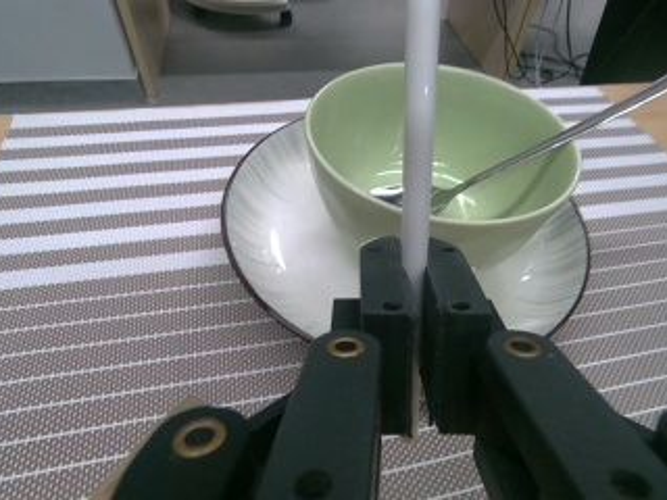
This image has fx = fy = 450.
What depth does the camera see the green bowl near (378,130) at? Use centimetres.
It's 24.5 cm away.
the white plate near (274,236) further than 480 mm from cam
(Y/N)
N
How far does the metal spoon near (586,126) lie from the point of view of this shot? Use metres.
It's roughly 0.196 m from the lens.
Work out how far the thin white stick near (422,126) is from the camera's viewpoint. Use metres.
0.084 m from the camera.
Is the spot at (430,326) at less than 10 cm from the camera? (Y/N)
Y
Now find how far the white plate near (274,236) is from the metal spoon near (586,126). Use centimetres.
Estimated: 15.8 cm.
